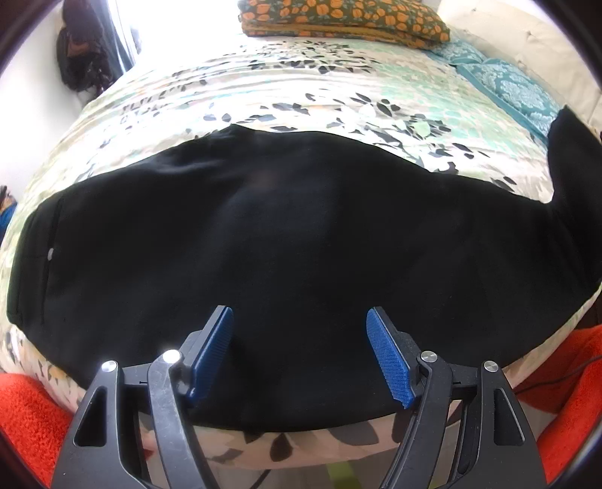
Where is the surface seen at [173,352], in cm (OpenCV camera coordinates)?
(-4.6, 3.8, 7.0)

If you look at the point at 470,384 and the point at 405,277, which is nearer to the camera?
the point at 470,384

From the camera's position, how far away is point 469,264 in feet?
0.478

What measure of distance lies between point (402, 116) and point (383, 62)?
0.413m

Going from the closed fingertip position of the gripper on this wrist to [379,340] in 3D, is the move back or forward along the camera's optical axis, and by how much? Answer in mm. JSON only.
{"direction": "back", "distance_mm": 35}

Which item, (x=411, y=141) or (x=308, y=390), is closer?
(x=308, y=390)

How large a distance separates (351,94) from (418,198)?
0.261 metres

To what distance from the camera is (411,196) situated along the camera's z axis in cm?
17.2

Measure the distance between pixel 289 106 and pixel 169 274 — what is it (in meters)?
0.275

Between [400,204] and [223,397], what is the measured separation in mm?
179

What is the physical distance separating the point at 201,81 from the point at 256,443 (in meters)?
0.560

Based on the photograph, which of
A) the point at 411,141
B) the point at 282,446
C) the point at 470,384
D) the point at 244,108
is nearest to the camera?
the point at 470,384

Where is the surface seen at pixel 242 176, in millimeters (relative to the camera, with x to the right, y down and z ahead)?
(-45, -58, 178)

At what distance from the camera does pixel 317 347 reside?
0.120 m

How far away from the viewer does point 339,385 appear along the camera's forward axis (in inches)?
4.37

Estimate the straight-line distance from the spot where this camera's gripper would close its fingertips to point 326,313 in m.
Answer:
0.017

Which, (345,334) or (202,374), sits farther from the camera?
(345,334)

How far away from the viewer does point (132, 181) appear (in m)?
0.154

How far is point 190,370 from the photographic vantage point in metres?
0.065

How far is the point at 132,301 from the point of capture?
0.402 feet

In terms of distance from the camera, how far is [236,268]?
0.141m

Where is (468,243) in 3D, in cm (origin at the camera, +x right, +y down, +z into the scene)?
(14.1, -0.5, 15.6)

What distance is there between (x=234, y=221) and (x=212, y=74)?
0.457 m

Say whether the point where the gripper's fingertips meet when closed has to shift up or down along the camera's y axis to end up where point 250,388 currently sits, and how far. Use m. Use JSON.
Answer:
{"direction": "down", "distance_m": 0.042}

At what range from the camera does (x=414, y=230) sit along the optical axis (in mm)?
157

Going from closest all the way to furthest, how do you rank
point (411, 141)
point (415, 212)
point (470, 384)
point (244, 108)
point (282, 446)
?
point (470, 384) < point (282, 446) < point (415, 212) < point (411, 141) < point (244, 108)

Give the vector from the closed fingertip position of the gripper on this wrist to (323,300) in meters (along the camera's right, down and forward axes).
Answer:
(0.015, -0.005, 0.002)
